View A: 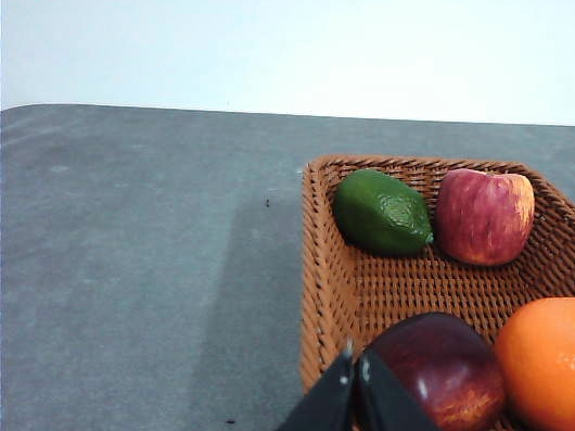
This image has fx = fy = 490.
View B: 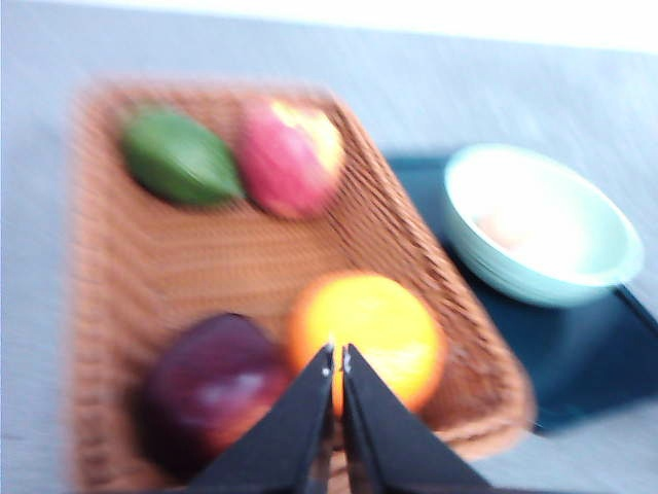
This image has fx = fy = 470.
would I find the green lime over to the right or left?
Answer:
left
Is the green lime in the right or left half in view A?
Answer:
right
